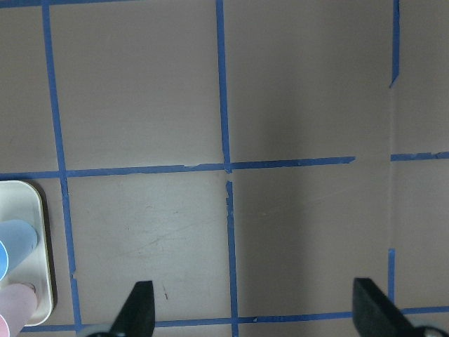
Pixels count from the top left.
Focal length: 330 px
The cup at (17, 234): how far in front of the fingers, along the direction the hand points?
A: 0.27 m
B: 0.15 m
C: 0.47 m
D: 0.09 m
Answer: A
Am I to the right of the cup at (17, 234), meaning I should slide left?
A: Yes
B: No
Answer: A
